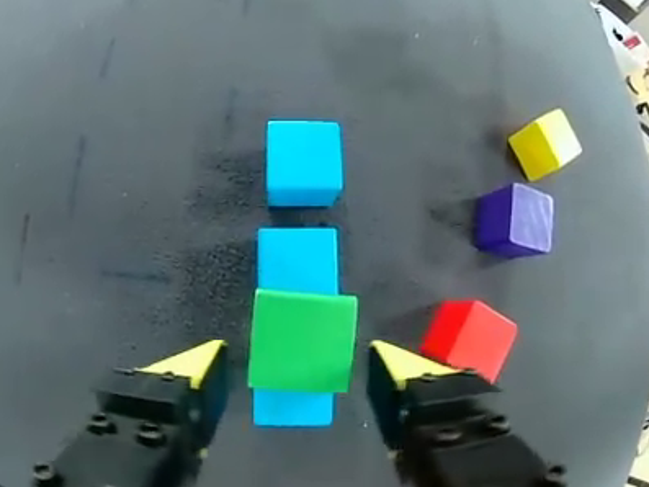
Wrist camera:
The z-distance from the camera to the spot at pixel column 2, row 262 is 5.1 inches.
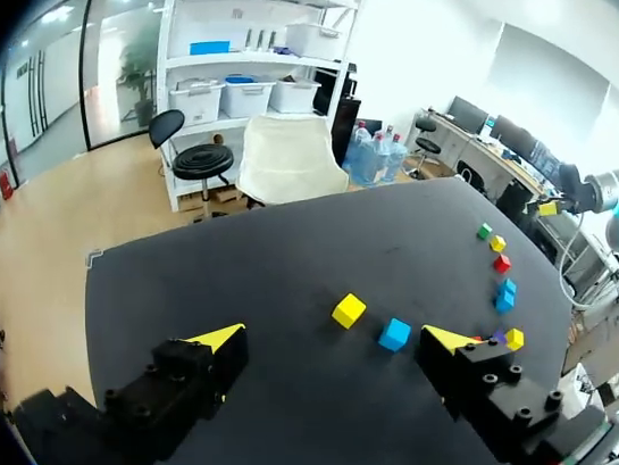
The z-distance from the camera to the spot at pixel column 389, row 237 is 18.2 inches.
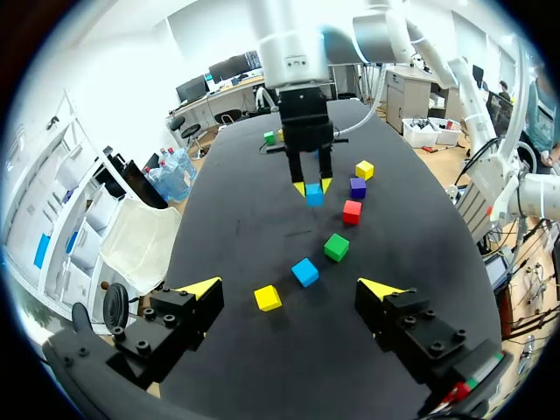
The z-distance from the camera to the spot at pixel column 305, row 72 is 7.2 inches.
